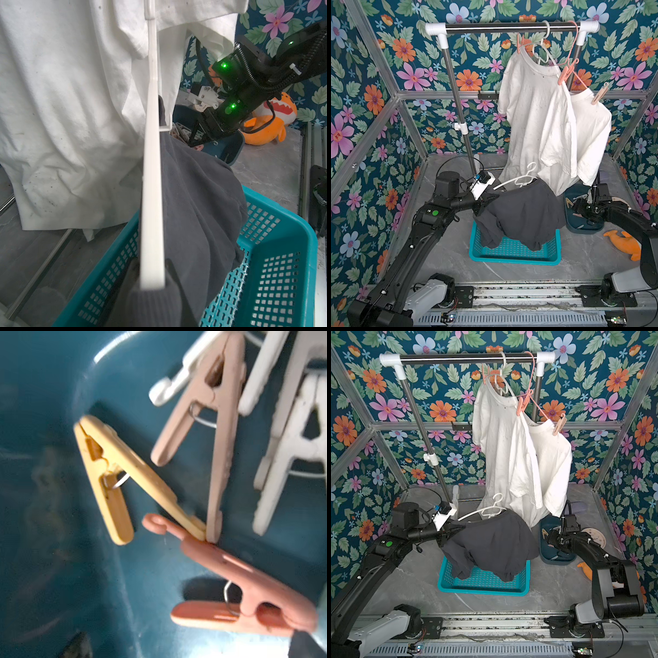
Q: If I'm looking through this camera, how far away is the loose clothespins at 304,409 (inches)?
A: About 3.9 inches
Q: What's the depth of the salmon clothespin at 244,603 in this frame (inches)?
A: About 4.5 inches
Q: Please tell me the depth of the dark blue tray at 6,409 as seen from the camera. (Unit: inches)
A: About 4.9 inches
